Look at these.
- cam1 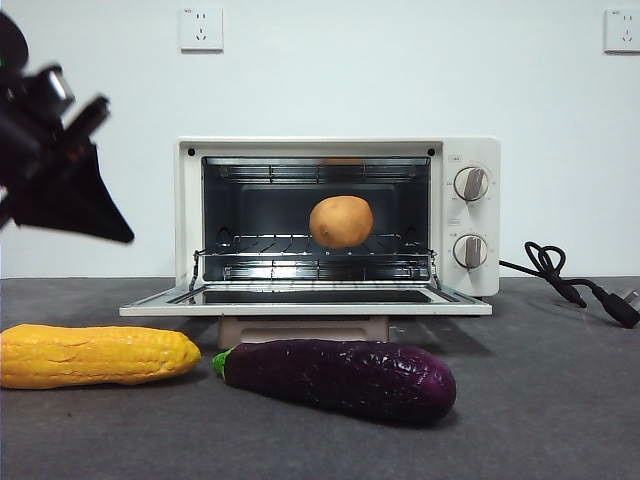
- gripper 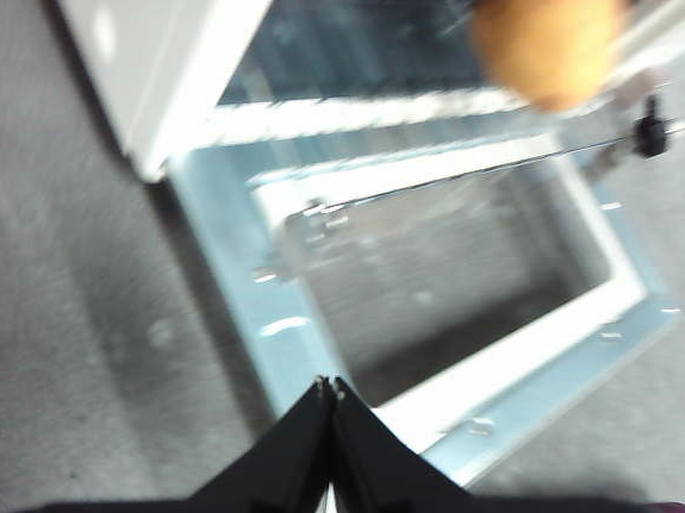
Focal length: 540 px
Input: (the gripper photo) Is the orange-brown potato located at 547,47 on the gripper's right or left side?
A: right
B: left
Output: A
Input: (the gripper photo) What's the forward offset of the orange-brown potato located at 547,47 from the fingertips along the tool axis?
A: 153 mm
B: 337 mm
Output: A
